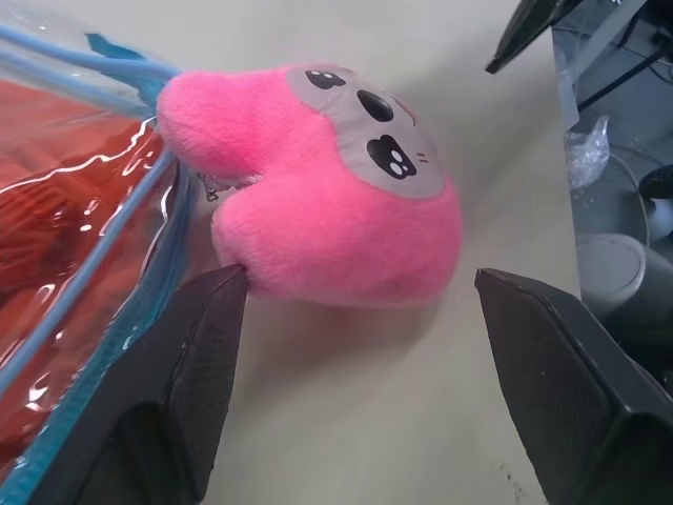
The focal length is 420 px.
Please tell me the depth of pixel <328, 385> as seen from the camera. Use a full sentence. Pixel <328, 385> appears at a camera distance of 5.4 inches.
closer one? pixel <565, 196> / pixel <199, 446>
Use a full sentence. Of the two, pixel <565, 196> and pixel <199, 446>, the one nearest the camera is pixel <199, 446>.
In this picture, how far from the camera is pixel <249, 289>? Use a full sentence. The camera sees pixel <249, 289> at a depth of 4.0 inches.
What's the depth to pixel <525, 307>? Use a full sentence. The camera is separated from pixel <525, 307> by 3.1 inches.
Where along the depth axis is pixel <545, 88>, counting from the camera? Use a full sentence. In this image, the depth of pixel <545, 88> is roughly 10.0 inches.
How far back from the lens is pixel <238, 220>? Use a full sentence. Pixel <238, 220> has a depth from the camera of 3.8 inches.
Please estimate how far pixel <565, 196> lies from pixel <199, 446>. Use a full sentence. Measured in 3D, the distance from pixel <565, 196> to pixel <199, 446> is 8.1 inches.
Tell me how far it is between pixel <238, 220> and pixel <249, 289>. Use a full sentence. The direct distance between pixel <238, 220> and pixel <249, 289> works out to 0.7 inches.
